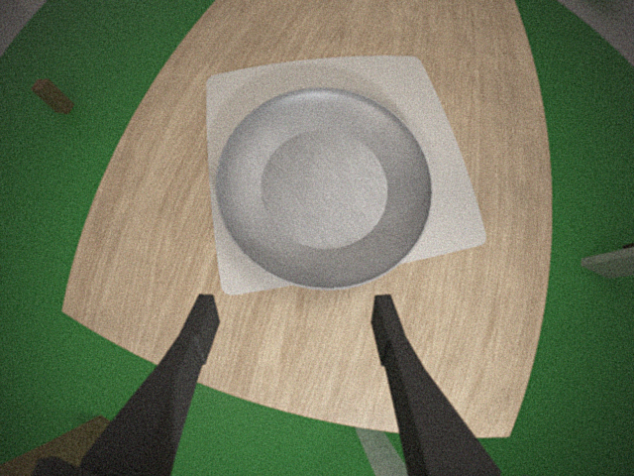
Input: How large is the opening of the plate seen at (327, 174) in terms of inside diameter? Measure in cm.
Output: Around 25.2 centimetres
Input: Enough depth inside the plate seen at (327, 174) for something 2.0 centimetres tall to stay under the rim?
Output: Yes
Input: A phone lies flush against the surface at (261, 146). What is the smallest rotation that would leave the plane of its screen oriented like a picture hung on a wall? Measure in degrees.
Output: Around 65°
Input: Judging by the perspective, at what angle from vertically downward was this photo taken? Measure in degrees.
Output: Around 11°
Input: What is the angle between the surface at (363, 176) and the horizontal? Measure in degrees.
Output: Around 0°
